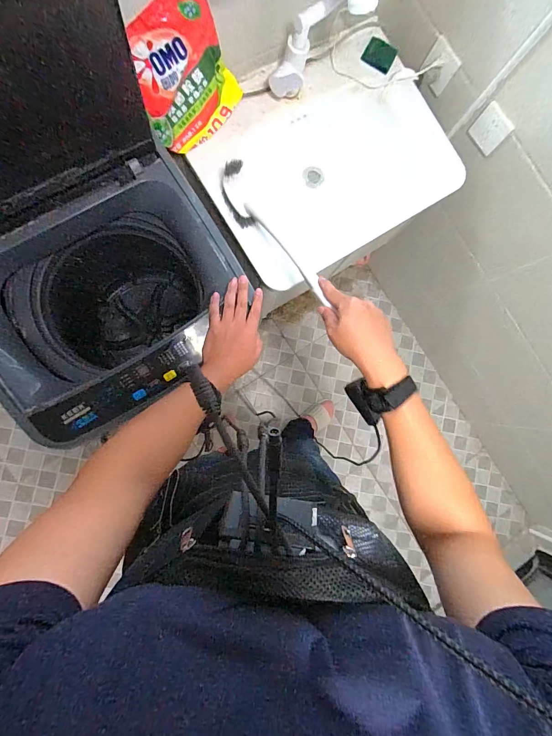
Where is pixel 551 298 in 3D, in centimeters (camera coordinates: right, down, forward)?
(88.6, -22.4, 111.6)

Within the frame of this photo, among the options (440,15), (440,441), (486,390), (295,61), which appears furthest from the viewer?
(486,390)

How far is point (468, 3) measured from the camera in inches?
30.99

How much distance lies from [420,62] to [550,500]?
69.74 inches

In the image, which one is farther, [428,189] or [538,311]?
[538,311]

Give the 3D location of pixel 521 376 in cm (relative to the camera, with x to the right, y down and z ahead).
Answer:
(97.4, 3.3, 137.6)

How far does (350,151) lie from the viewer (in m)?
0.94

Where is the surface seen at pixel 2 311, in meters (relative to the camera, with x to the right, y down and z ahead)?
(-0.534, -0.110, 0.678)

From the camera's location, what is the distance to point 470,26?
80.7 centimetres

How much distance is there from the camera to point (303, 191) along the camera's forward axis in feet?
3.11

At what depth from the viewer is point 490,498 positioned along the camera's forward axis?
1.79m

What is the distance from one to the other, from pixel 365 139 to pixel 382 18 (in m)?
0.30

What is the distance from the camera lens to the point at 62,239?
0.71 m

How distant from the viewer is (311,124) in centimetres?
89.1

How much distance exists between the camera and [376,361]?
1.561 ft

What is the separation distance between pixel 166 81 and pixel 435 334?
1438mm

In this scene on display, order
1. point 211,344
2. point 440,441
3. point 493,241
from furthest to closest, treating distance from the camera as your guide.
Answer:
1. point 493,241
2. point 211,344
3. point 440,441

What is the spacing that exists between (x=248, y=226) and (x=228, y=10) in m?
0.45

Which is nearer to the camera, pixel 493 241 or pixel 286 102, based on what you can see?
pixel 286 102

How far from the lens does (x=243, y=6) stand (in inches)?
29.36

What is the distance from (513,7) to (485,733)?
1163mm

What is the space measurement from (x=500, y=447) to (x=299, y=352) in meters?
1.07

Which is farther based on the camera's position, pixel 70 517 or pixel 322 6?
pixel 322 6
